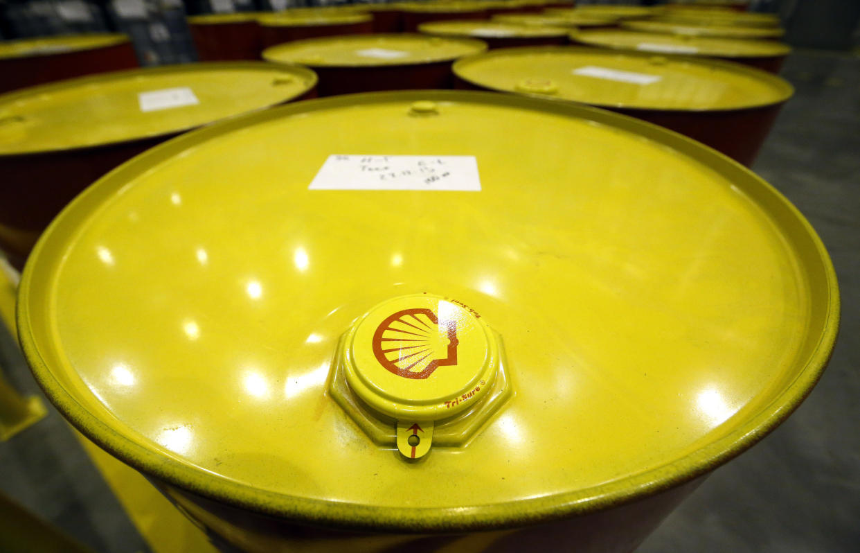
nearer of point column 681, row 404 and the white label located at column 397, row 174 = point column 681, row 404
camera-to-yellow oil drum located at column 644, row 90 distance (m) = 0.754
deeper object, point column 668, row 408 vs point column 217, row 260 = point column 217, row 260
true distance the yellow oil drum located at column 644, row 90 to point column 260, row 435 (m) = 0.759
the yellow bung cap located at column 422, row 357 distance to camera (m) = 0.252
